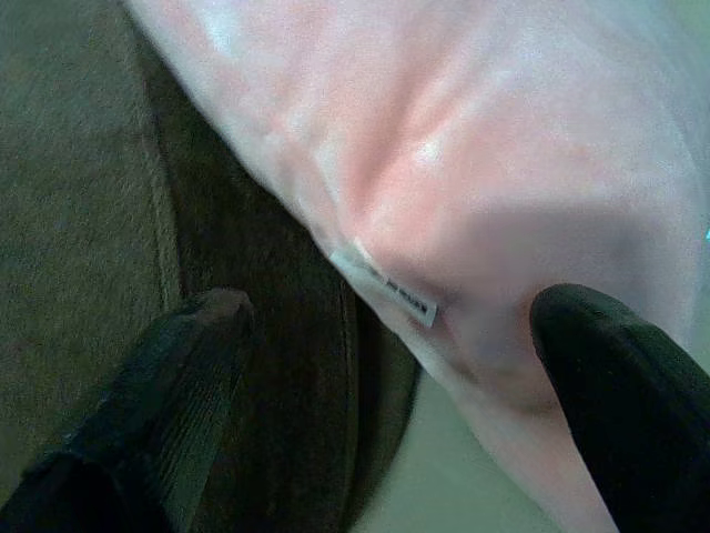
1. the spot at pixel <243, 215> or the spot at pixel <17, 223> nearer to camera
the spot at pixel <17, 223>
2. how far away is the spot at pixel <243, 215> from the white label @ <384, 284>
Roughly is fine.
7 centimetres
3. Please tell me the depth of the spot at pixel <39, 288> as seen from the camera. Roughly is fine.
13 centimetres
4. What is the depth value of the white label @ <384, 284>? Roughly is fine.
12 centimetres
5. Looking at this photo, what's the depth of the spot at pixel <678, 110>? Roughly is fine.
13 centimetres
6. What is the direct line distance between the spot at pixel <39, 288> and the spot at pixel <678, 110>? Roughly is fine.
19 centimetres
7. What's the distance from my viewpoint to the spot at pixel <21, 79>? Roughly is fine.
13 centimetres
